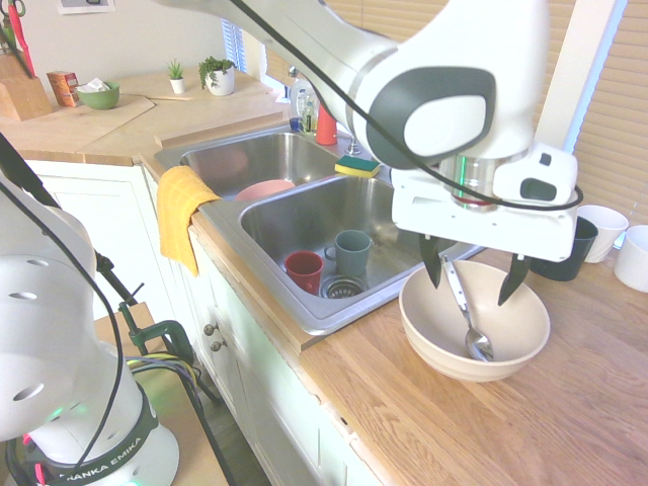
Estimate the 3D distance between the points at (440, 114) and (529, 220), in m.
0.17
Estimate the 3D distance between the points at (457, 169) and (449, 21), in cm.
13.1
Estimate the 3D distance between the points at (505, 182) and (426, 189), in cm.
9.3
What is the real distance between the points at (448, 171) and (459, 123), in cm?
9.0
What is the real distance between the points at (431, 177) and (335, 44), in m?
0.17
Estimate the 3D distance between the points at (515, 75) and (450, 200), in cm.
15.2
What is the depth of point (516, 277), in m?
0.46
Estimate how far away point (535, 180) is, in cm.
36.2
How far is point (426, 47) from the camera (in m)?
0.30
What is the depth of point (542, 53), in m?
0.32
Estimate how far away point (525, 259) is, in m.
0.44
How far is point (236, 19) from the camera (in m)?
0.33
